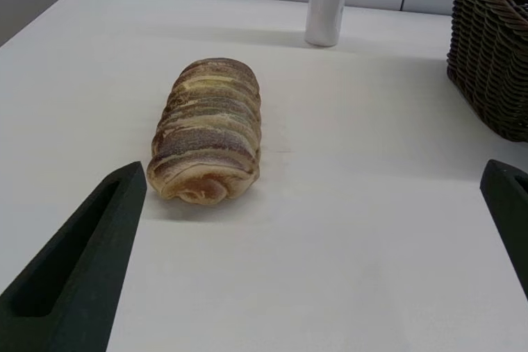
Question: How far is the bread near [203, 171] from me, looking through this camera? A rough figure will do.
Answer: The depth is 26 cm.

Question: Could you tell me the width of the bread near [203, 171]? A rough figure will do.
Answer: roughly 7 cm

